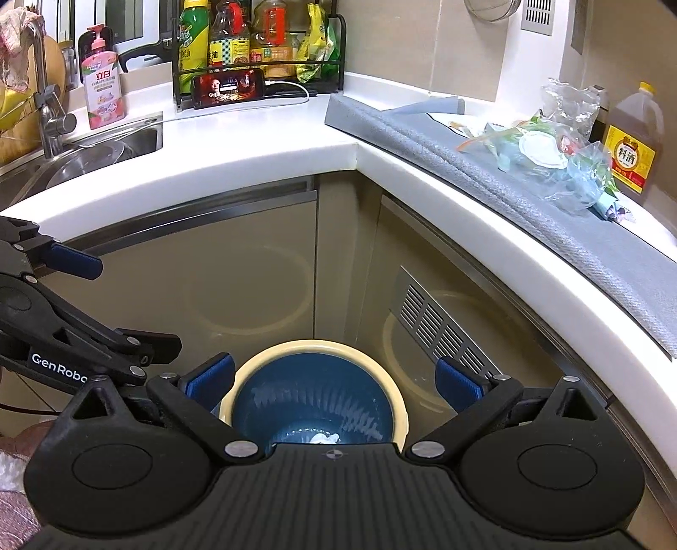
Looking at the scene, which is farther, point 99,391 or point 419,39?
point 419,39

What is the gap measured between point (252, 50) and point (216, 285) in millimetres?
551

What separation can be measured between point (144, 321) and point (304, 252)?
10.05 inches

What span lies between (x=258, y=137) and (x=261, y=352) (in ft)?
1.112

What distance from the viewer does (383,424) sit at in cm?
49.7

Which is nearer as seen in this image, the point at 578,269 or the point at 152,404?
the point at 152,404

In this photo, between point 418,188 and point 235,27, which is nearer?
point 418,188

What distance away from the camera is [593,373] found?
0.179 m

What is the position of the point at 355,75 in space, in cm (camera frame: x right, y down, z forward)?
(4.6, -50.0, 64.6)

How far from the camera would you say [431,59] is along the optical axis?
1.510ft

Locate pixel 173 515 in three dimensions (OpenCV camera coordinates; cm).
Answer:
(-2.6, 3.7, 3.4)

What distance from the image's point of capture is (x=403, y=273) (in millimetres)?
402

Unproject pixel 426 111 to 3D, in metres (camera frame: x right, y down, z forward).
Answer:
(0.161, -0.308, 0.494)

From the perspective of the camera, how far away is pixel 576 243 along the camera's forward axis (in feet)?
0.636

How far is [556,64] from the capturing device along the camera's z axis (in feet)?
1.336

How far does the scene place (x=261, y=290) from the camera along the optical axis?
0.461m

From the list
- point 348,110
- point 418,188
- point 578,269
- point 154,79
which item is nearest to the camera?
point 578,269

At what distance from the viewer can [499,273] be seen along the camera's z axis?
0.787ft

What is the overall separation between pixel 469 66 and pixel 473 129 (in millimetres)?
188

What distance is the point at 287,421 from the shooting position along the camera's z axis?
662 millimetres

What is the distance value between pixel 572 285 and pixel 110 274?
1.536 feet

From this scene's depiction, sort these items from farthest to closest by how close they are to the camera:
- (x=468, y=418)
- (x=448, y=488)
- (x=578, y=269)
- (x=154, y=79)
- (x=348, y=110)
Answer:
(x=154, y=79), (x=348, y=110), (x=578, y=269), (x=468, y=418), (x=448, y=488)

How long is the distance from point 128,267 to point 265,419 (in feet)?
1.404
